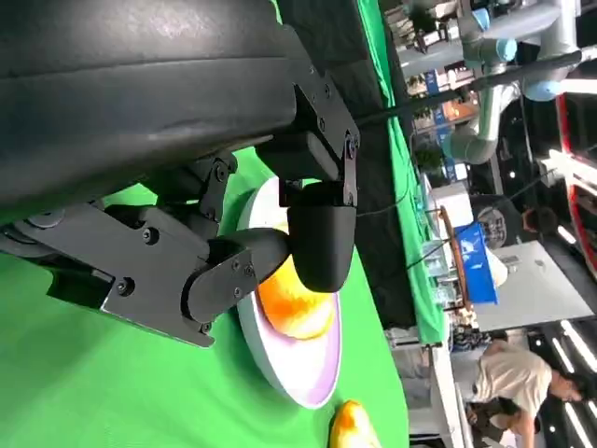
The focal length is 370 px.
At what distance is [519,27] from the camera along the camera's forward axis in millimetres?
1452

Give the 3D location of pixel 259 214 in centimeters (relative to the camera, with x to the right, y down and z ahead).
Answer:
(-3.7, -0.9, 30.9)

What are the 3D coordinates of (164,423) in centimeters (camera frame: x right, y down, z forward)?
(-6.7, 9.6, 17.6)

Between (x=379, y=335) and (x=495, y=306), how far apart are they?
907 mm

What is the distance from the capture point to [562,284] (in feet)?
4.404

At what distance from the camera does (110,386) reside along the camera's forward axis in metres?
0.155

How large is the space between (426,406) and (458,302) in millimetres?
422

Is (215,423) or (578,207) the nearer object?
(215,423)

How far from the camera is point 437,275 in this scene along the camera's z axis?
3.430ft

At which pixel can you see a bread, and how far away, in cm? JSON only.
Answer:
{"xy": [351, 427], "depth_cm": 34.9}

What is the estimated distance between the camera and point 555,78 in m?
1.487

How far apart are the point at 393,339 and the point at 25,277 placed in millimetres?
1065

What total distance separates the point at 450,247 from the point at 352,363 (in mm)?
708

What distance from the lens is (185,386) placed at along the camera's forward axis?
0.194m

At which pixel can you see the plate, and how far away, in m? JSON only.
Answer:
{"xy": [294, 374], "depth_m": 0.304}

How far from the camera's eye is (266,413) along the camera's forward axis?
0.260m

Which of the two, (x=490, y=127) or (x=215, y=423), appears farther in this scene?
(x=490, y=127)

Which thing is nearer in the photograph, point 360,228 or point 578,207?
point 360,228

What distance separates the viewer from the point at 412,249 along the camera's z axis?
0.972 metres

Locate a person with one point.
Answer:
[507,378]
